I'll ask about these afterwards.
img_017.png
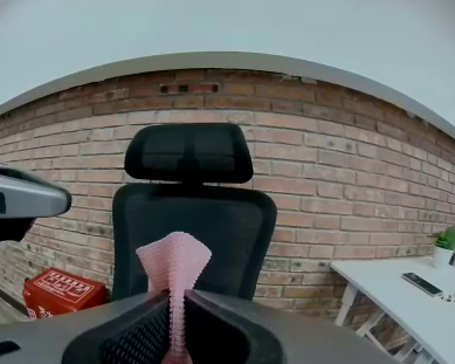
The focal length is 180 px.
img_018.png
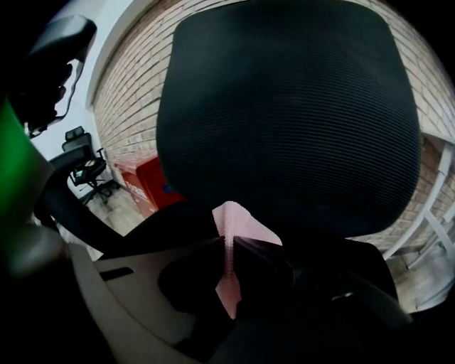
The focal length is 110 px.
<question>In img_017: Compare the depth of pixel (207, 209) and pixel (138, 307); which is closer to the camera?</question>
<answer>pixel (138, 307)</answer>
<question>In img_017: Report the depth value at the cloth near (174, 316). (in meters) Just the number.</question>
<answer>0.08</answer>
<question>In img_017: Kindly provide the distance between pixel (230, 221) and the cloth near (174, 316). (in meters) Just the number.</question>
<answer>0.46</answer>
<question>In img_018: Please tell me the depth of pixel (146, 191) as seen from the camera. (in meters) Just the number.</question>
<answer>0.34</answer>
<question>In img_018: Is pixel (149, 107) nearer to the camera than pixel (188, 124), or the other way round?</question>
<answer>pixel (188, 124)</answer>
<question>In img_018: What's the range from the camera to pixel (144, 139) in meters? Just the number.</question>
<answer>0.52</answer>
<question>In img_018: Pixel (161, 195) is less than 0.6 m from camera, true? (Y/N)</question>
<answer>Y.</answer>
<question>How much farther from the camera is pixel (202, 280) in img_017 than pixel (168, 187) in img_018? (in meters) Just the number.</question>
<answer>0.10</answer>
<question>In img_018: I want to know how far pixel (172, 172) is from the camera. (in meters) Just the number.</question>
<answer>0.21</answer>
